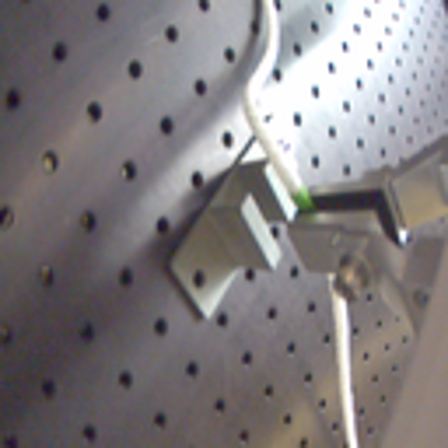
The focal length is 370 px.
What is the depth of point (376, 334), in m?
0.28
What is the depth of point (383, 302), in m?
0.28
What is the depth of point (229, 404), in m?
0.19
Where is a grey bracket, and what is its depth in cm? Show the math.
Location: (232, 232)
Opposite edges: (203, 218), (275, 267)
Apparent size = sqrt((275 - 203)**2 + (267 - 218)**2) = 87 px
Actual size ~ 3.9 cm
Depth = focal length * actual size / apparent size = 370 * 3.9 / 87 = 16.6 cm
